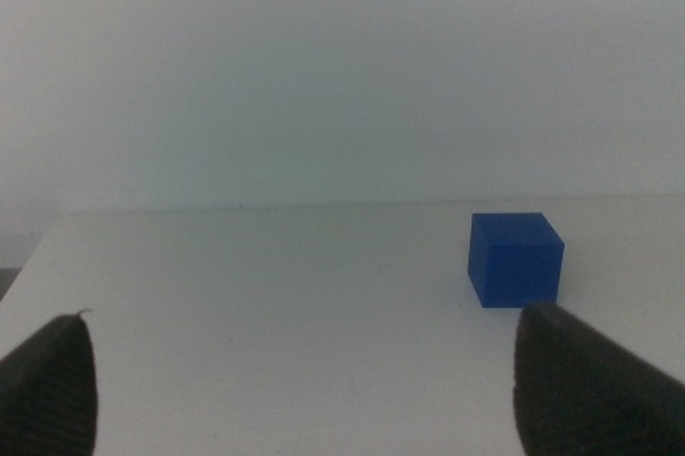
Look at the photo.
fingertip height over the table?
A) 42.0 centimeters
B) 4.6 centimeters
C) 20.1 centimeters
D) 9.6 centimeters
C
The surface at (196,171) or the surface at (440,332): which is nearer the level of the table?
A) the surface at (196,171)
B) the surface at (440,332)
B
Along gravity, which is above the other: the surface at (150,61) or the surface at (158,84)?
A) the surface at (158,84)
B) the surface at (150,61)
B
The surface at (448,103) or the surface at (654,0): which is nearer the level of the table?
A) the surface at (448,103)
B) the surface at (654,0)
A
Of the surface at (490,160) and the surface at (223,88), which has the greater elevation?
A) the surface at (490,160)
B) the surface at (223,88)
B
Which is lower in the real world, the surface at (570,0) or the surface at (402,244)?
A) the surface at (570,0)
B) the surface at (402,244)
B
